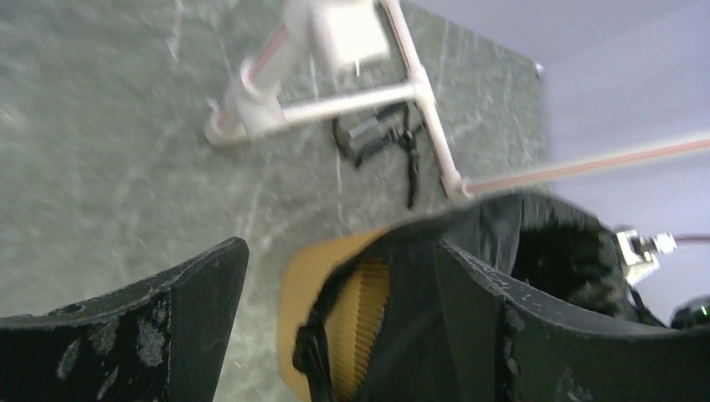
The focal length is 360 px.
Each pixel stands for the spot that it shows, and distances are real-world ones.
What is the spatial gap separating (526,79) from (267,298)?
80.0 centimetres

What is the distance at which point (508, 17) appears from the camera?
0.74 m

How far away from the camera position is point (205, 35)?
17.83 inches

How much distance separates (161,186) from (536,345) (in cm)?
42.2

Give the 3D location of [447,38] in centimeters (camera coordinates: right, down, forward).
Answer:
(18.9, -33.2, 72.6)

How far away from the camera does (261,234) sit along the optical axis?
1.514ft

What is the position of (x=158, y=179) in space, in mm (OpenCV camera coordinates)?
(-219, -26, 402)

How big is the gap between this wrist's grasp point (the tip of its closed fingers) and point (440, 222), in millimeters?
107

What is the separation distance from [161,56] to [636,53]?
3.059 feet

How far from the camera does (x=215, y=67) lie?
0.46m

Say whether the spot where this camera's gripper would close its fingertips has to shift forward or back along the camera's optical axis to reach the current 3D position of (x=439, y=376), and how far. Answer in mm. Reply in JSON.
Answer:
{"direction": "forward", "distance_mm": 59}

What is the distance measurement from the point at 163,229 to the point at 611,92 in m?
0.95

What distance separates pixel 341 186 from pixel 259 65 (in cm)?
28.4

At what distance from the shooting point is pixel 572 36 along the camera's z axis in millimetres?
815

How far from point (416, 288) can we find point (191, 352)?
0.15 metres

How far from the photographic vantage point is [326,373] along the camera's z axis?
0.985 feet

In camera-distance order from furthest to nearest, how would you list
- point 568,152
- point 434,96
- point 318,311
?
point 568,152 → point 434,96 → point 318,311

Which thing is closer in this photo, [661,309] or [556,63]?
[661,309]

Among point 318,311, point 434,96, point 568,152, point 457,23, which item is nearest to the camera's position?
point 318,311

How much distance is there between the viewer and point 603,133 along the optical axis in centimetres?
82.7

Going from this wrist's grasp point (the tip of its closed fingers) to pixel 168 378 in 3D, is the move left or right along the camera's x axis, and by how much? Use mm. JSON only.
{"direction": "left", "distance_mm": 40}

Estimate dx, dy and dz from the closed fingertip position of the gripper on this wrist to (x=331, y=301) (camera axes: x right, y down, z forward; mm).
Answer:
(-14, 68, 165)

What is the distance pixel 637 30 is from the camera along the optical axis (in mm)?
782

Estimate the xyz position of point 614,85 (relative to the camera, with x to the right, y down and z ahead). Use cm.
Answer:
(59.4, -26.7, 81.3)

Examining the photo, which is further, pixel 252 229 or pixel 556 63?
pixel 556 63

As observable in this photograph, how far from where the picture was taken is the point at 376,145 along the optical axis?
0.58 meters

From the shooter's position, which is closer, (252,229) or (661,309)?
(252,229)
